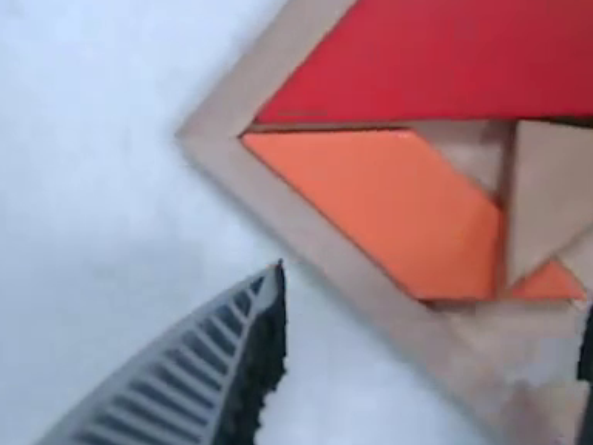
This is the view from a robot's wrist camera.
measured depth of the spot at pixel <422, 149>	14 cm
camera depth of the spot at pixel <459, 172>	14 cm
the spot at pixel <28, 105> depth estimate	15 cm
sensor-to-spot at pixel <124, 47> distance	15 cm
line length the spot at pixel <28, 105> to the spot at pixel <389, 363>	10 cm
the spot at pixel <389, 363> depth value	16 cm
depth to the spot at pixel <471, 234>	14 cm
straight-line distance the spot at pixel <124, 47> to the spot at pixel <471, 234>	8 cm
